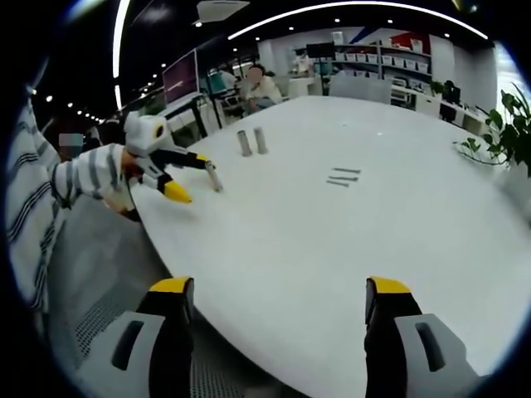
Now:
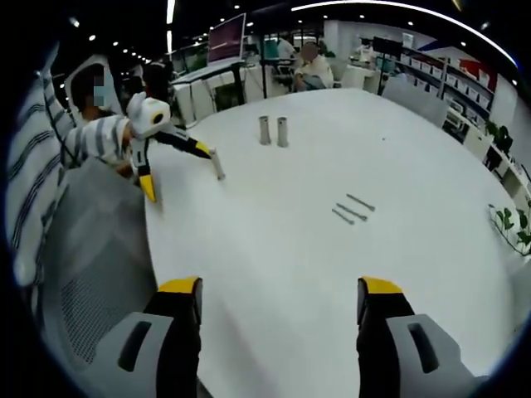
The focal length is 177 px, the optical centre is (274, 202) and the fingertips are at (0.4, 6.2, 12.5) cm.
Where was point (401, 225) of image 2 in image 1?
[386, 176]
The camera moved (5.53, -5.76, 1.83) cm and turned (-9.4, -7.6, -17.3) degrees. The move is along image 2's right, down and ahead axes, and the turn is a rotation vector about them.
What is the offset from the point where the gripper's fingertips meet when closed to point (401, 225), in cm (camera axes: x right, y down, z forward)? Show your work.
Match in image 1: (386, 176)
Lens distortion: too large to triangulate
Estimated depth: about 22.3 cm
Right of the camera: about 19.9 cm
Down from the camera: about 3.6 cm
Offset = (right, down, depth) - fingertips = (19.9, 3.6, 22.3) - (0.4, 6.2, 12.5) = (19.5, -2.6, 9.8) cm
Is that point where the fingertips would close? no
